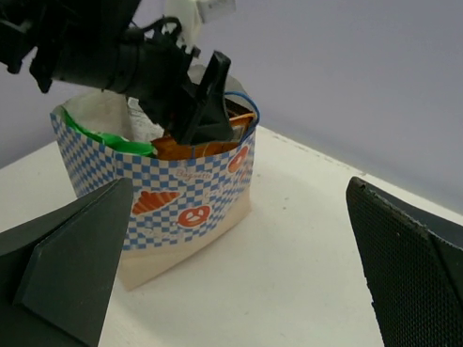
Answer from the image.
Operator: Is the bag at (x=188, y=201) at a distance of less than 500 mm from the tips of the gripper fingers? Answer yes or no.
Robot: yes
